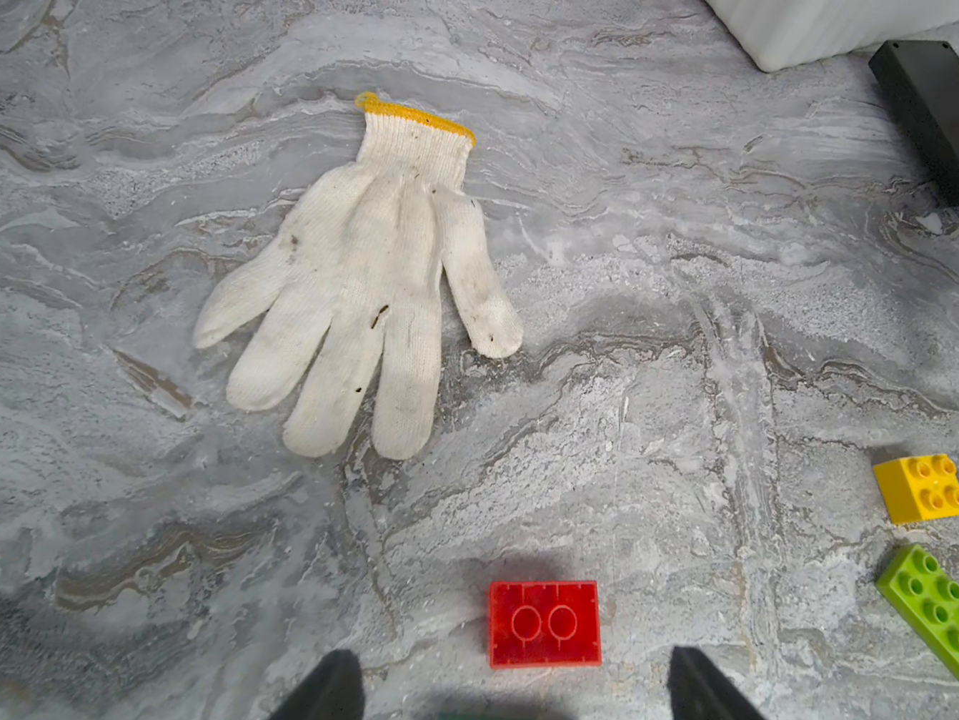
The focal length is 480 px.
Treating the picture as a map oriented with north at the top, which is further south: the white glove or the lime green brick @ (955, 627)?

The lime green brick.

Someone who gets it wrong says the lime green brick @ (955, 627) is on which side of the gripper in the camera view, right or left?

Left.

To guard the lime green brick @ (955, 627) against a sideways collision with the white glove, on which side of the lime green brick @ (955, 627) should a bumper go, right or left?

Left.

